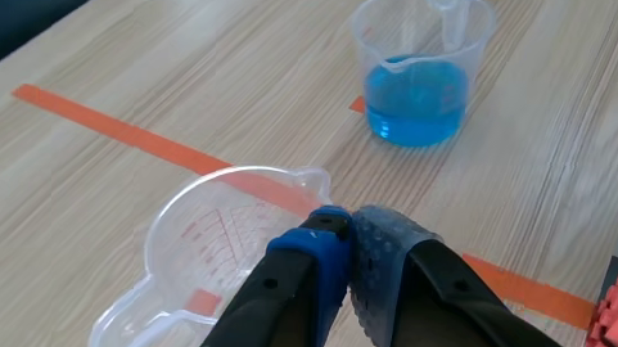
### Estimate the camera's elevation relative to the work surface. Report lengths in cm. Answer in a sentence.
The camera is 27.3 cm above the work surface.

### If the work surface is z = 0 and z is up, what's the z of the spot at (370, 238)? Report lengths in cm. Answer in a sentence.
Relative to the work surface, the height of the spot at (370, 238) is 18.7 cm.

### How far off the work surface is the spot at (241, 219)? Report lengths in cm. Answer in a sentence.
Measured up from the work surface, the spot at (241, 219) is at 6.5 cm.

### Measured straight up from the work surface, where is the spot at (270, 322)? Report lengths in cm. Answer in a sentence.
Measured up from the work surface, the spot at (270, 322) is at 20.9 cm.

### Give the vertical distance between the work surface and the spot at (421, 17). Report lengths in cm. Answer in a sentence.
Relative to the work surface, the height of the spot at (421, 17) is 6.8 cm.

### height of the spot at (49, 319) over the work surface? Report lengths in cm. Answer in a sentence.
Measured up from the work surface, the spot at (49, 319) is at 0.0 cm.

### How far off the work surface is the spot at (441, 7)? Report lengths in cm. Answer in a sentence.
Relative to the work surface, the height of the spot at (441, 7) is 7.6 cm.

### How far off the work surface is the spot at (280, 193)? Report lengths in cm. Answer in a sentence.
Relative to the work surface, the height of the spot at (280, 193) is 7.8 cm.

